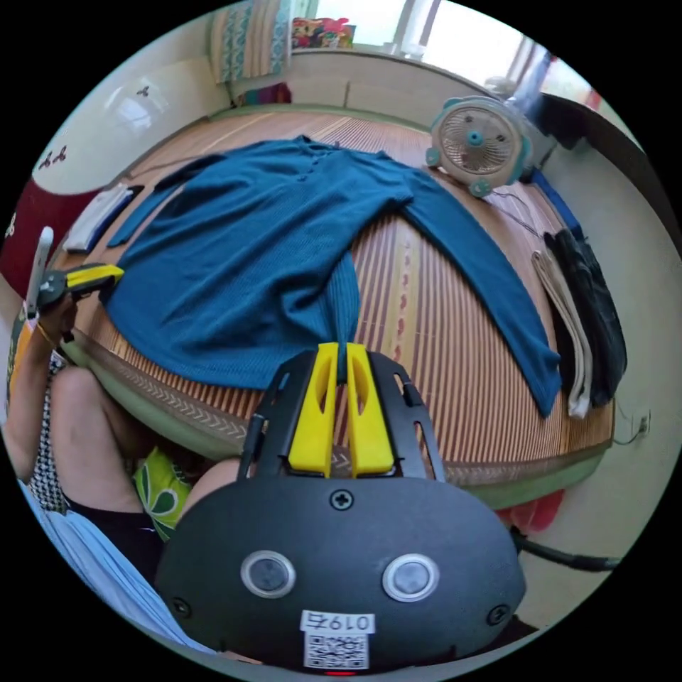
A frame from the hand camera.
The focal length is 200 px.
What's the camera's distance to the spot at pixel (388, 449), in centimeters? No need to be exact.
6 cm
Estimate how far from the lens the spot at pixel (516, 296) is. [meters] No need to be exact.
0.29 m
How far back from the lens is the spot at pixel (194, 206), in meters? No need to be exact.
0.28 m
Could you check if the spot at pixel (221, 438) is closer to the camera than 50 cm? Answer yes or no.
Yes
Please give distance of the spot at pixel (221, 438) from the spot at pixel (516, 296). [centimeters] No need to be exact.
53 cm
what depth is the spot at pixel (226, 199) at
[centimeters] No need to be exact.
29 cm
